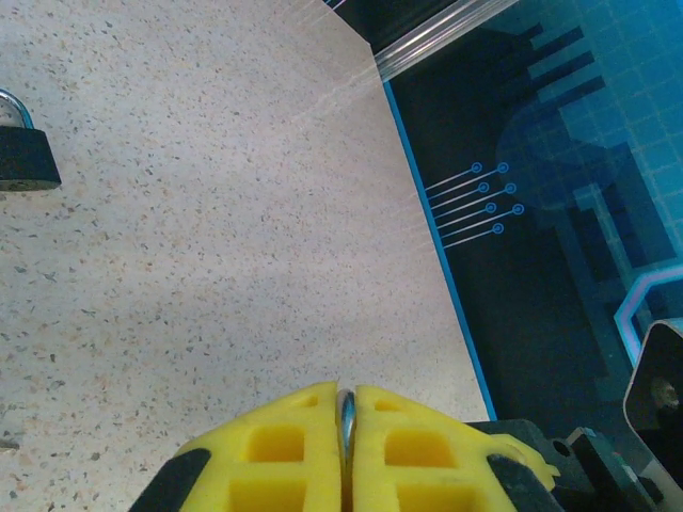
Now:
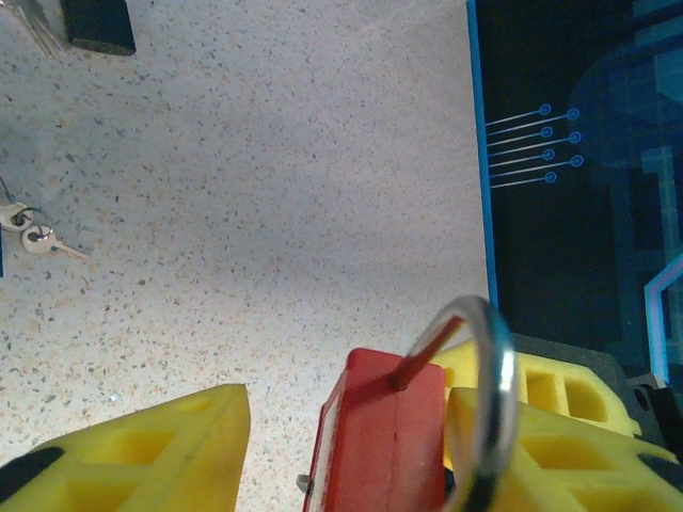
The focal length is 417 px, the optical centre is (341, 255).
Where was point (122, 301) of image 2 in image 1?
[70, 490]
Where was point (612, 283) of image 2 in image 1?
[583, 319]
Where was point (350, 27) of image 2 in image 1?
[285, 122]
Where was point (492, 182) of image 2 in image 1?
[444, 243]
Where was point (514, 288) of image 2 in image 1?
[492, 343]
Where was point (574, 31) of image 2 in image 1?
[484, 96]
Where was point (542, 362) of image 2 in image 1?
moved
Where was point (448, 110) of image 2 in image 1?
[390, 183]
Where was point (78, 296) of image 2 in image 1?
[7, 503]
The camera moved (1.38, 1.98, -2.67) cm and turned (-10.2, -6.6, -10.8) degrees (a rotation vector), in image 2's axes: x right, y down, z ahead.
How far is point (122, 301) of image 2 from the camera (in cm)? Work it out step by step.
Match in image 1: (70, 490)
Lens distortion: small
Corrected for the turn = (70, 490) rotated by (10.2, 6.6, 10.8) degrees = (122, 347)
Shift in y = 347 - 301 = 46 px
Pixels from centre = 347 - 255 = 92 px
Depth = (focal length * move down - pixels from centre * move ahead) / shift = (417 * 1.98 - 92 * (-2.67)) / 46 = (825.66 - (-245.64)) / 46 = 1071.3 / 46 = 23.3 cm
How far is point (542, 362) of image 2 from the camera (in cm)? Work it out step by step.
Match in image 1: it moved, so can't triangulate
Depth ≈ 11.0 cm
